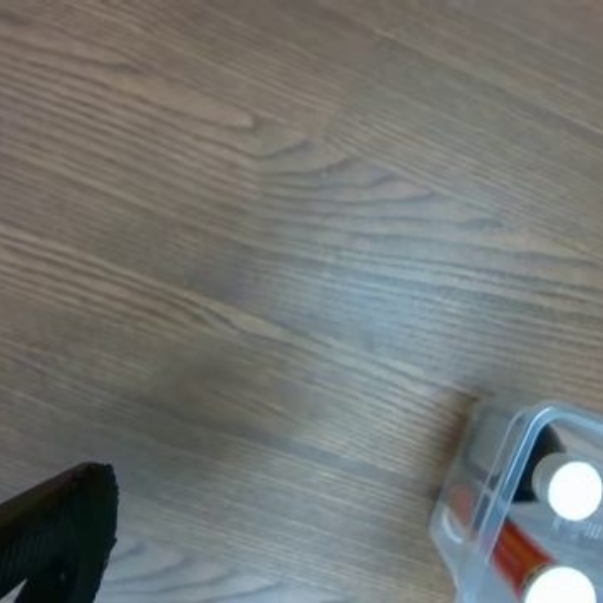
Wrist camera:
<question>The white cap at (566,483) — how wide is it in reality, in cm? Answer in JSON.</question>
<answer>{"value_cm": 3.5}</answer>
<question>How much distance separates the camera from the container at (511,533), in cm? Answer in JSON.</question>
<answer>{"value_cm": 29.5}</answer>
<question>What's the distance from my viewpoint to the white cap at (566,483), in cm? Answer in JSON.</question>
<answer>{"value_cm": 27.5}</answer>
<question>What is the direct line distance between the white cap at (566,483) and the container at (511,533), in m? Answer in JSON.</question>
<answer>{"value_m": 0.046}</answer>
